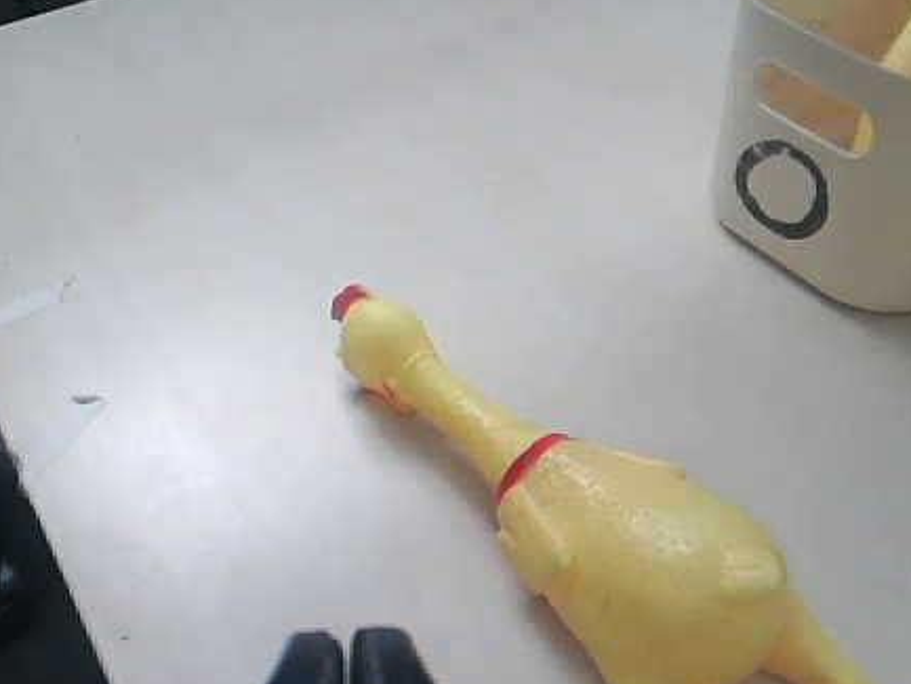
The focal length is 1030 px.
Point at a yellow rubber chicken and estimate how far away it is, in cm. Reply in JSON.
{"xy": [670, 581], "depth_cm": 39.2}
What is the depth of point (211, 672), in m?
0.46
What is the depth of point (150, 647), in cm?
46.9
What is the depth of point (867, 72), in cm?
48.3
